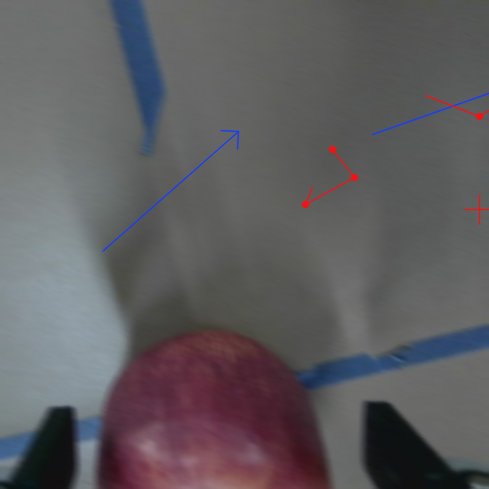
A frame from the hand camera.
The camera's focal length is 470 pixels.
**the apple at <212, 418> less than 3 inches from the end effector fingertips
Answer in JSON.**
{"estimate": true}

